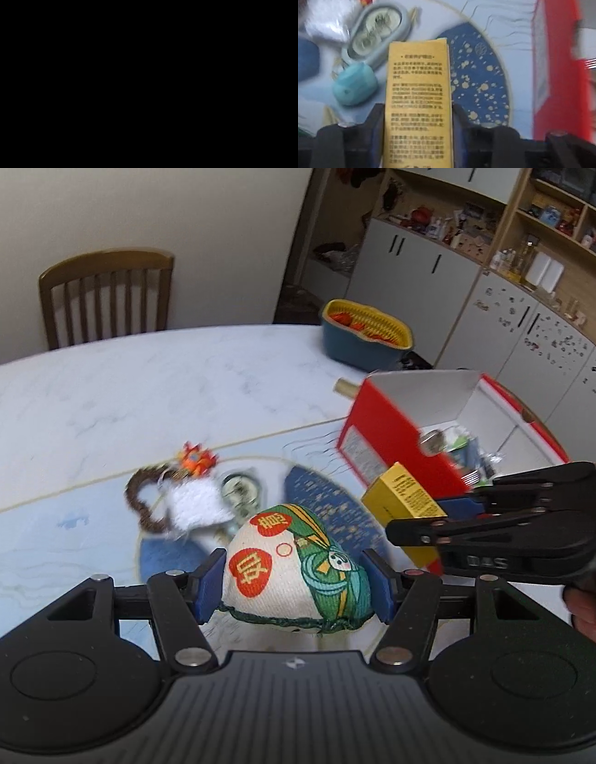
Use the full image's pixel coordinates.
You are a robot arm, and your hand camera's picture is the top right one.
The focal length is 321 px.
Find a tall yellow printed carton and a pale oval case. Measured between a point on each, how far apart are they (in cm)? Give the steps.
Tall yellow printed carton: at (417, 109), depth: about 13.5 cm
Pale oval case: at (379, 31), depth: about 30.3 cm
Gap in the image plane: about 5.2 cm
Depth gap = 30.3 - 13.5 = 16.8 cm
Distance = sqrt(gap in the image plane^2 + depth gap^2) = sqrt(5.2^2 + 16.8^2) = 17.6 cm
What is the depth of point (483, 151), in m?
0.10
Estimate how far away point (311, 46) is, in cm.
31.4
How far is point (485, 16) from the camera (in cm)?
32.6
